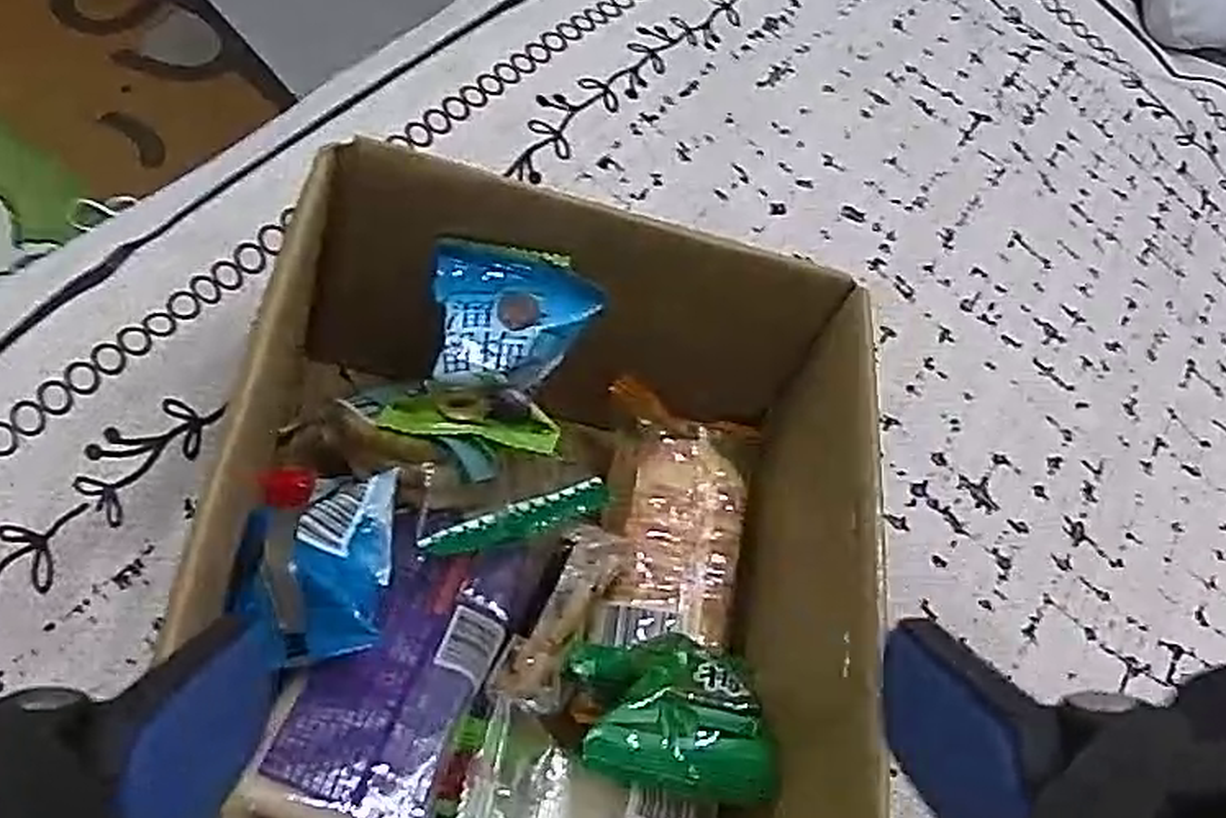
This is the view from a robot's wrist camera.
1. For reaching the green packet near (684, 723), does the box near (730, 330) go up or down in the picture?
Down
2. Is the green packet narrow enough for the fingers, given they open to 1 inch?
No
